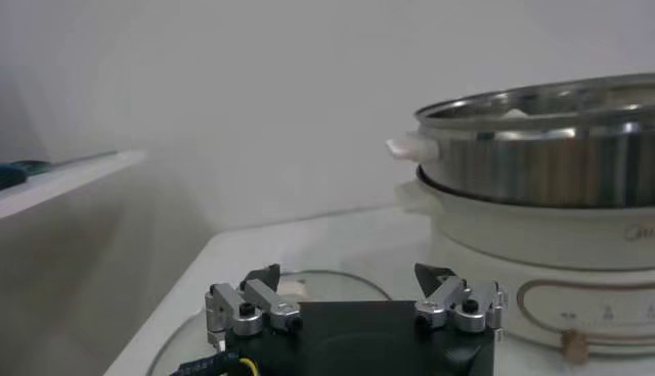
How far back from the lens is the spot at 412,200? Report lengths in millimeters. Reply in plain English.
From where the picture was taken, the spot at 412,200 is about 374 mm away.
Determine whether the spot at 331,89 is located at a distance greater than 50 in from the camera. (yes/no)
No
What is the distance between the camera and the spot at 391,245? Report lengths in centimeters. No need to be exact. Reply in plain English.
The camera sees the spot at 391,245 at a depth of 56 cm.
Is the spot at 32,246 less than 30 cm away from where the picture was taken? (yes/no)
No
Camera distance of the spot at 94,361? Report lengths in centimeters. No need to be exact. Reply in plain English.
The distance from the camera to the spot at 94,361 is 85 cm.
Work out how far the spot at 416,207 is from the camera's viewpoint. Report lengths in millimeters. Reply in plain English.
From where the picture was taken, the spot at 416,207 is about 366 mm away.
